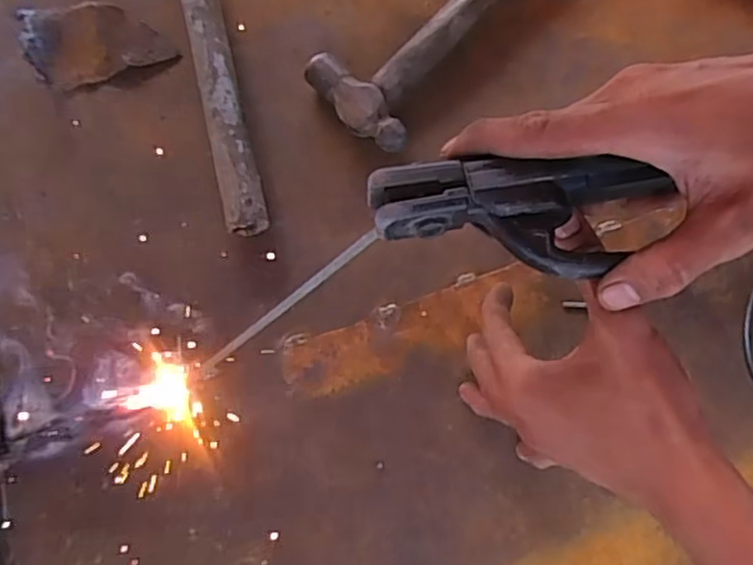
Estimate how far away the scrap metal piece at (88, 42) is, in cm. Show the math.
Opposite edges: (24, 57), (171, 41)
Real size ~ 10.9 cm
Apparent size = sqrt((171 - 24)**2 + (57 - 41)**2) = 148 px
Focal length ~ 660 px
Depth = focal length * real size / apparent size = 660 * 10.9 / 148 = 48.6 cm
